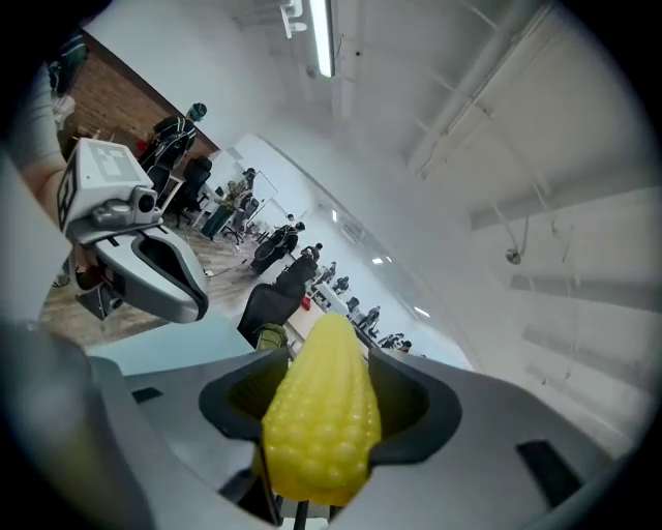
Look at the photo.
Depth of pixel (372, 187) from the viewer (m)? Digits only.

2.15

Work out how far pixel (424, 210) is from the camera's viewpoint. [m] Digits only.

2.11

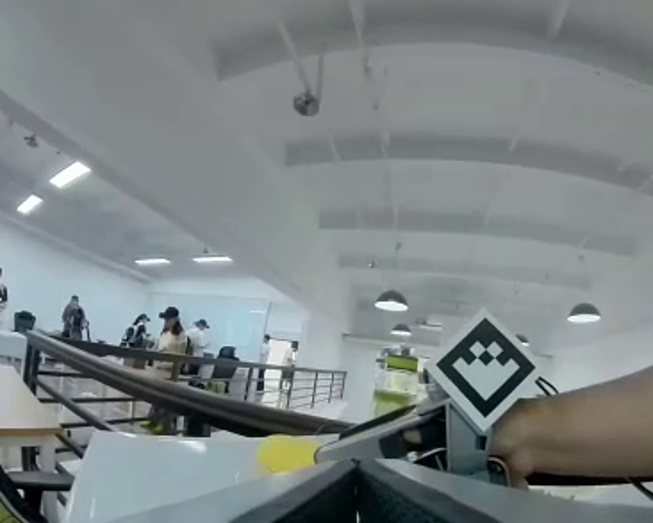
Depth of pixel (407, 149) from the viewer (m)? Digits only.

3.23

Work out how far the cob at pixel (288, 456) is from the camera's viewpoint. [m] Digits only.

0.22

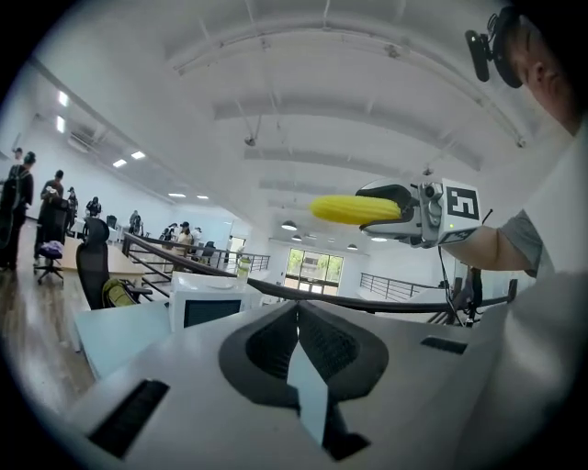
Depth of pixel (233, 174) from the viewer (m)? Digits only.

3.47

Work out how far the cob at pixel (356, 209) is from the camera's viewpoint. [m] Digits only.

0.21

